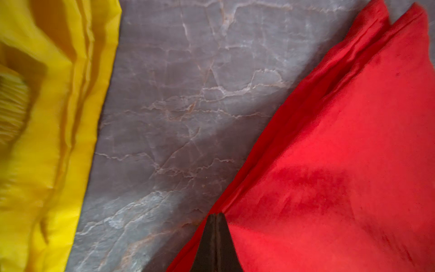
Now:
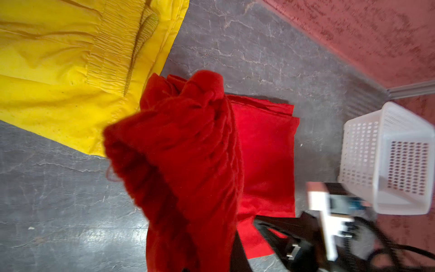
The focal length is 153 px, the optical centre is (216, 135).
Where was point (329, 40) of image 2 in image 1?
out of view
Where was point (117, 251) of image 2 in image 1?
out of view
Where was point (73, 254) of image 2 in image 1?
out of view
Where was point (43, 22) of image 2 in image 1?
out of view
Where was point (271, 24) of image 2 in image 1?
out of view
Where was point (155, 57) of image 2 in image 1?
[51, 175]
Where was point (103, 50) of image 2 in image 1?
out of view
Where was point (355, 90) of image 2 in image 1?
out of view
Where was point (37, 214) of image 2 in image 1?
out of view
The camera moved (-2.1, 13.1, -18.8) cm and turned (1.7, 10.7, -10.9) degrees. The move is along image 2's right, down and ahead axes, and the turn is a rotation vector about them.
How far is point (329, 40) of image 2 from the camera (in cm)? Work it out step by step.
Same point in image 1: out of view, so can't triangulate
Estimated depth: about 45.9 cm
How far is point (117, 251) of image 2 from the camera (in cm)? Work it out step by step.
Same point in image 1: out of view, so can't triangulate
Estimated depth: about 25.2 cm
